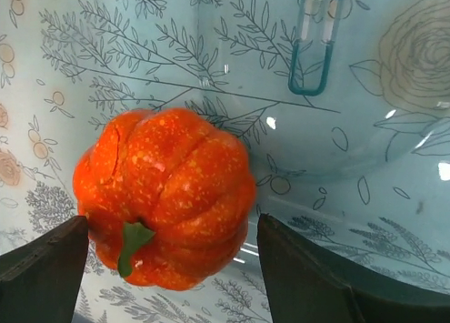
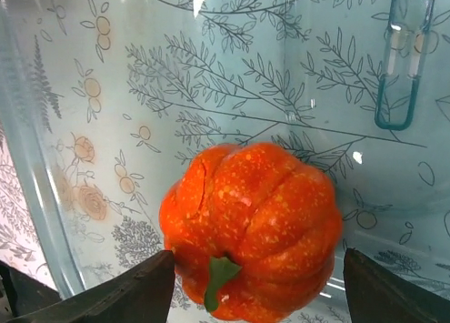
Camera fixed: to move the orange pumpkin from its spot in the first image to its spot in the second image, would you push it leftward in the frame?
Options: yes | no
no
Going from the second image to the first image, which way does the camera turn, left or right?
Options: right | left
right
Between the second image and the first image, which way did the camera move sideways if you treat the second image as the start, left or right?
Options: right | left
right
